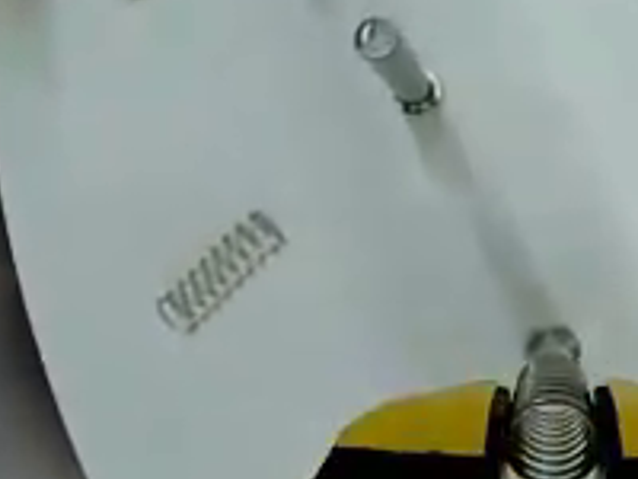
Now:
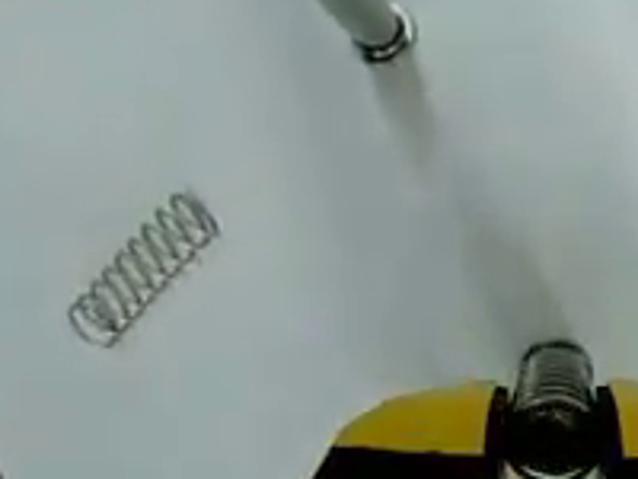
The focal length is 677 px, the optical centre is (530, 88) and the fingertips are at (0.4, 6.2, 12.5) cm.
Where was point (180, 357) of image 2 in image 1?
[250, 341]
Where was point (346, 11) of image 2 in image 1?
[392, 75]
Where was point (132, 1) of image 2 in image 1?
[209, 57]
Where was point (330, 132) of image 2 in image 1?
[377, 173]
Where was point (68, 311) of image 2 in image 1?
[156, 303]
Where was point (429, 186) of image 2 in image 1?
[456, 214]
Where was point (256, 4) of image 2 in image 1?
[314, 67]
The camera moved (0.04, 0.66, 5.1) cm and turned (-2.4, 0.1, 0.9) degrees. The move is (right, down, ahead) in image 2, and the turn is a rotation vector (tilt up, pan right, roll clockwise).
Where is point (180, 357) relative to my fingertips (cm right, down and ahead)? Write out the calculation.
In image 1: (250, 341)
Lens distortion: too large to triangulate
Depth ≈ 14.9 cm
Right of the camera ≈ -9.1 cm
Down from the camera ≈ 7.0 cm
From the fingertips = (right, down, depth) − fingertips = (-9.1, 7.0, 14.9) − (0.4, 6.2, 12.5) = (-9.5, 0.8, 2.4) cm
If I closed now, would that point be between the fingertips? no
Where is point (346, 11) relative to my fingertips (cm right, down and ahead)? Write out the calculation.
In image 1: (392, 75)
Lens distortion: too large to triangulate
Depth ≈ 13.3 cm
Right of the camera = (x − centre x) × depth / focal length = (346 − 530) × 13.3 / 677 = -3.6 cm
Down from the camera = (y − centre y) × depth / focal length = (11 − 88) × 13.3 / 677 = -1.5 cm
From the fingertips = (right, down, depth) − fingertips = (-3.6, -1.5, 13.3) − (0.4, 6.2, 12.5) = (-4.0, -7.7, 0.8) cm
If I closed now, would that point be between the fingertips? no
